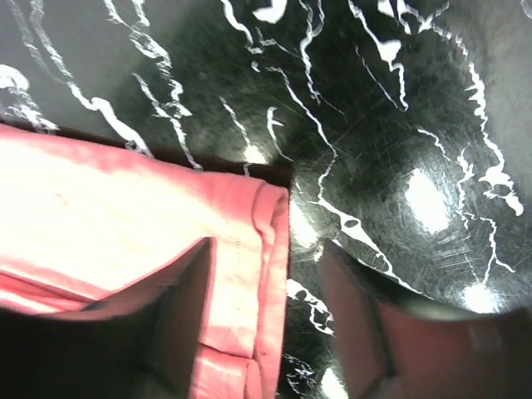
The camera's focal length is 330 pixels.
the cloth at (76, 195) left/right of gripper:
left
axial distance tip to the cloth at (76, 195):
61 millimetres
